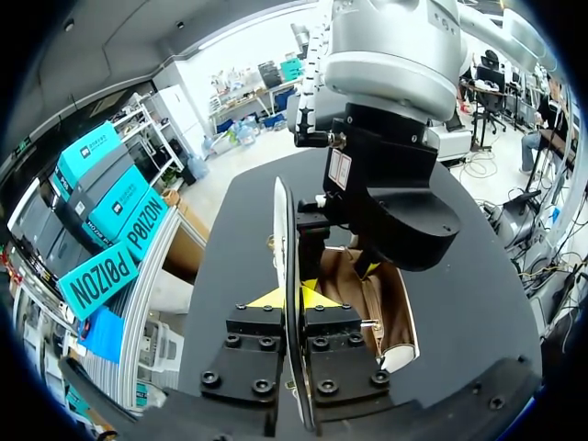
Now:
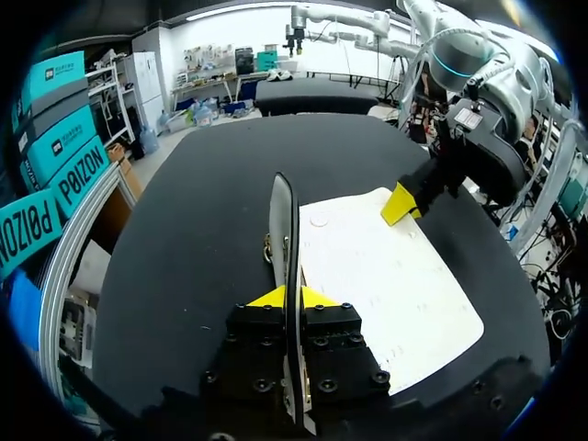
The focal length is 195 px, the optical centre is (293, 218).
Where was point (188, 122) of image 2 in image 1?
[232, 142]
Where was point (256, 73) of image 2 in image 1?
[285, 83]
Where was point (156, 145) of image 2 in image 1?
[206, 170]
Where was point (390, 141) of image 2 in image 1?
hidden
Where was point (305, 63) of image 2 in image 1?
hidden
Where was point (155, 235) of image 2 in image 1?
[225, 281]
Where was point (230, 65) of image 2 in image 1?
[257, 81]
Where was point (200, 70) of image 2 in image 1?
[230, 91]
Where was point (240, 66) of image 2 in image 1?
[267, 80]
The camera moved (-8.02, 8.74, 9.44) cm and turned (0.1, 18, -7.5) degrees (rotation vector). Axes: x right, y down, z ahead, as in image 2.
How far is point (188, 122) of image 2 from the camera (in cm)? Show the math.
Same point in image 1: (232, 142)
Lens distortion: too large to triangulate
Depth by eye ≈ 303.6 cm
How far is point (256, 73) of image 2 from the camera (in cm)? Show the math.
Same point in image 1: (285, 83)
Lens distortion: too large to triangulate
Depth by eye ≈ 326.2 cm
